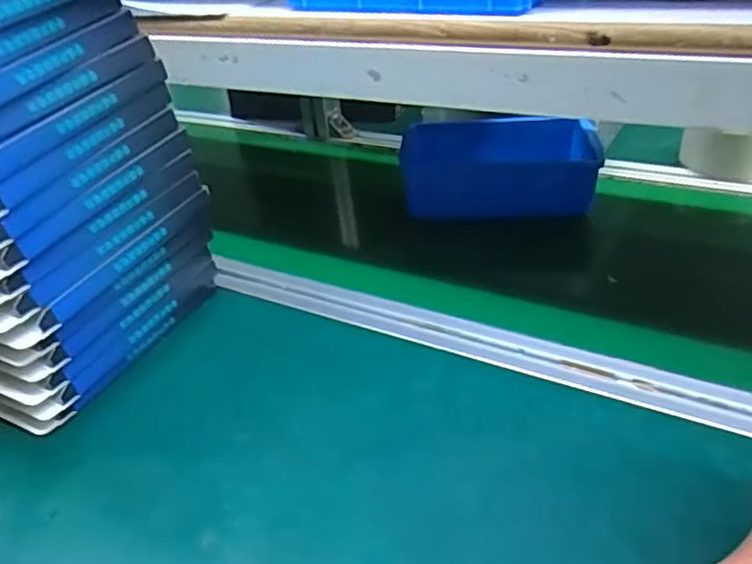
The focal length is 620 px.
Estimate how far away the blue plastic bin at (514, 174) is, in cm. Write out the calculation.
Edges: (400, 171), (603, 165)
True span ~ 21.9 cm
Span in pixels = sqrt((603 - 400)**2 + (171 - 165)**2) = 203 px
Depth = focal length * true span / span in pixels = 620 * 21.9 / 203 = 66.9 cm
